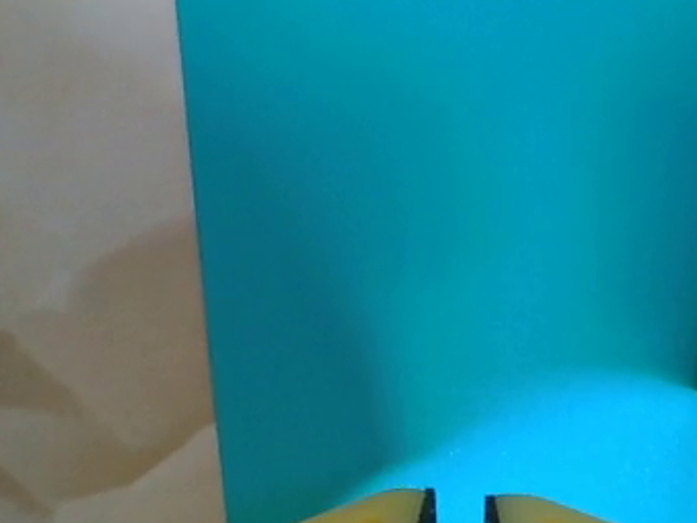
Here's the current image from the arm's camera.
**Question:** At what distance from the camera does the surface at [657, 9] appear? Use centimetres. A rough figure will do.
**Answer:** approx. 10 centimetres

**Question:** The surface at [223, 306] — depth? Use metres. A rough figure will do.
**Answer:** approx. 0.09 metres

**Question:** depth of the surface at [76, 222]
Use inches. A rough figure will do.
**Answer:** approx. 3 inches

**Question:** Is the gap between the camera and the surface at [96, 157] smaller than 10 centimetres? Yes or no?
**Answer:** yes

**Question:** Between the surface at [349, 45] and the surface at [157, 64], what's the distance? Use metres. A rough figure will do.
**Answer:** approx. 0.02 metres

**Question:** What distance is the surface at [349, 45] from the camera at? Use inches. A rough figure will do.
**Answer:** approx. 3 inches

